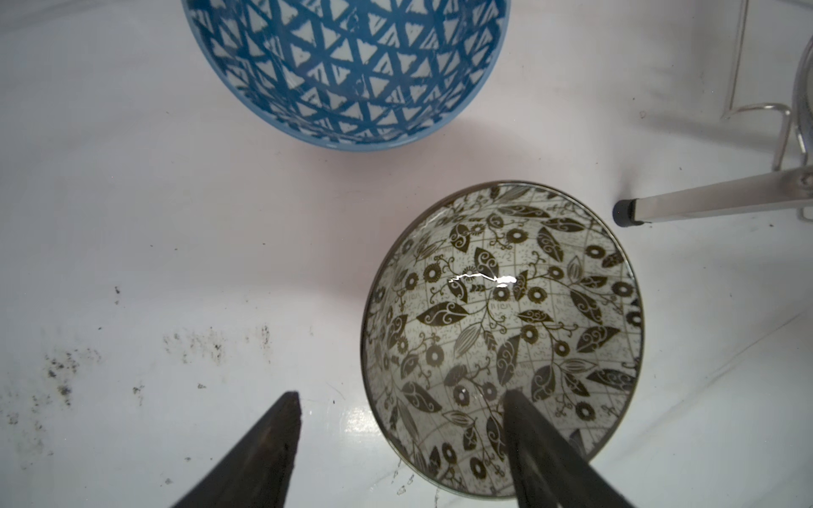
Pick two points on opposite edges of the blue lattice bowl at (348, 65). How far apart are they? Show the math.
Actual size ≈ 9.6 cm
Edges: (218, 75), (489, 75)
Apparent size = 489 − 218 = 271 px
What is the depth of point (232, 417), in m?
0.15
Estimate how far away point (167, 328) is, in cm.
14.8
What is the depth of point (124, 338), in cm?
14.5
